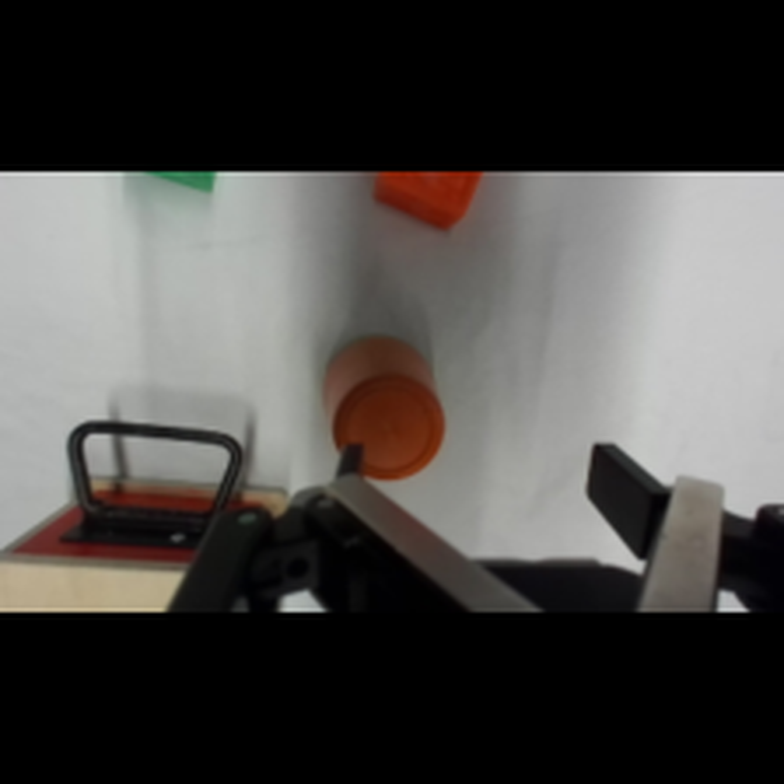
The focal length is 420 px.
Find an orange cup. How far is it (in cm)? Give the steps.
Location: (379, 393)
Edge pixels: (333, 421), (435, 396)
Apparent span = sqrt((435 - 333)**2 + (421 - 396)**2) = 105 px
Real span ~ 5.8 cm
Depth = focal length * real span / apparent span = 420 * 5.8 / 105 = 23.2 cm
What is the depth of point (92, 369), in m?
0.296
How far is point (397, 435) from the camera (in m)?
0.236
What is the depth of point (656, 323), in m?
0.315
